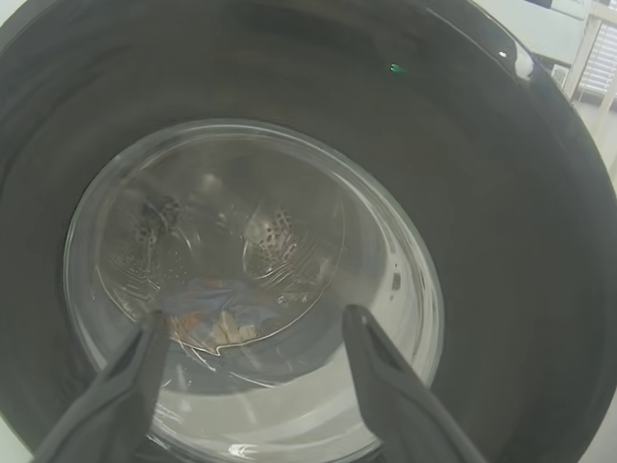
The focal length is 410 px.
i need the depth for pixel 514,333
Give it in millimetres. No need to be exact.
259 millimetres
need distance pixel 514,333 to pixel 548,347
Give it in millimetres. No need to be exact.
20 millimetres
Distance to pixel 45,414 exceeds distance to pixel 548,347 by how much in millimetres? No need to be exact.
84 millimetres
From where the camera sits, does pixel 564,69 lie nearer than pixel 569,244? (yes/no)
no
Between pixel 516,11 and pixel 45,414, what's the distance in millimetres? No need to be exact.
558 millimetres
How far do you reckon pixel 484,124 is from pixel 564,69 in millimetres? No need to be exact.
258 millimetres
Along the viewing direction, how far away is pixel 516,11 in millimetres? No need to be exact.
374 millimetres
